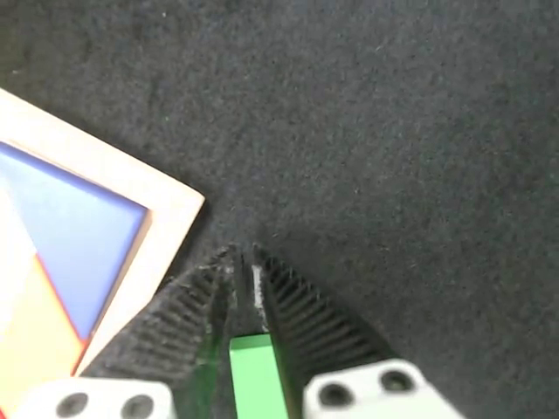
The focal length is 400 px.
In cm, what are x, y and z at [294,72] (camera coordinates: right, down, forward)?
(0.6, -4.0, 12.1)

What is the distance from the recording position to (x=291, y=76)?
0.12 m

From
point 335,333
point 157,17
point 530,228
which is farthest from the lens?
point 530,228

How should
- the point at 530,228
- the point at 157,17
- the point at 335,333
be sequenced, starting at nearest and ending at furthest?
the point at 335,333 → the point at 157,17 → the point at 530,228

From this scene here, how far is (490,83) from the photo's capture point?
0.12 metres

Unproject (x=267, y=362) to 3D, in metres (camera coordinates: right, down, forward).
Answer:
(-0.002, 0.054, 0.134)

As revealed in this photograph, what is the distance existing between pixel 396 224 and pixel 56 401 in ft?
0.35

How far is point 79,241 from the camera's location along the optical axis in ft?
0.41

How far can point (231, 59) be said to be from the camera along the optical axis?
11.9 centimetres

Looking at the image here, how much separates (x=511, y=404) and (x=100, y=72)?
0.622ft

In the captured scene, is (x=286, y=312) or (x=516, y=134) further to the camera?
(x=516, y=134)

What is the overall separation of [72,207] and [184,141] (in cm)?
4.0

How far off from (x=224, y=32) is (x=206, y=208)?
0.05 meters

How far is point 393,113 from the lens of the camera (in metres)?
0.13

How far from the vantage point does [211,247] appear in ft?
0.44

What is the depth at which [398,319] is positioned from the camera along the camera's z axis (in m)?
0.14

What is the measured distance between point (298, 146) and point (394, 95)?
0.111 ft

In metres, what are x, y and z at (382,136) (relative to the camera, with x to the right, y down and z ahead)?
(0.034, -0.021, 0.127)

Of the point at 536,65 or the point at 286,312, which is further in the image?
the point at 536,65

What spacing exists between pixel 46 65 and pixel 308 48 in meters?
0.08

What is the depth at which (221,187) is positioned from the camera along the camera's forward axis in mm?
129

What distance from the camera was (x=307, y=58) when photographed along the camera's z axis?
120 mm
